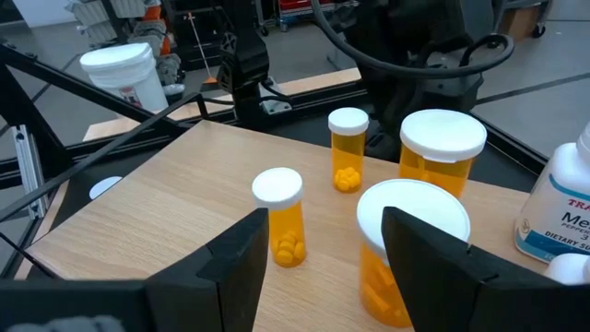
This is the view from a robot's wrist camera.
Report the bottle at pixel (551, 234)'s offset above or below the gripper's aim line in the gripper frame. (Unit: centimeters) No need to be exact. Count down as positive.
+3

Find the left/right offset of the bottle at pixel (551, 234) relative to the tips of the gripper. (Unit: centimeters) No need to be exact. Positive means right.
+13

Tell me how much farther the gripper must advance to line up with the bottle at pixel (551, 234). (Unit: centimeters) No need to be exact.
4

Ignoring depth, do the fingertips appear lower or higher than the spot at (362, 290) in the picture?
higher

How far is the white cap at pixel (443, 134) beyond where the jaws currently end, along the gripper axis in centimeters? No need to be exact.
7

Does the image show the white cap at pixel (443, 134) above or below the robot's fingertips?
above

